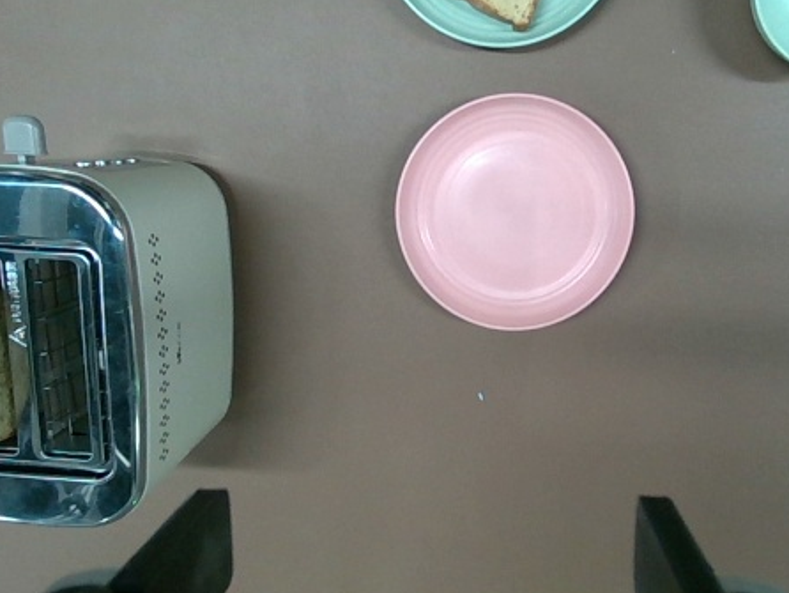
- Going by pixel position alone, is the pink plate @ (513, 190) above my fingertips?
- yes
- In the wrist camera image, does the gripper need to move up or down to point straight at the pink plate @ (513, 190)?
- up
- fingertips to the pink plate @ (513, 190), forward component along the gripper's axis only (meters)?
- 0.434 meters
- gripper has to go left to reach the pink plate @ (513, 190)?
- no
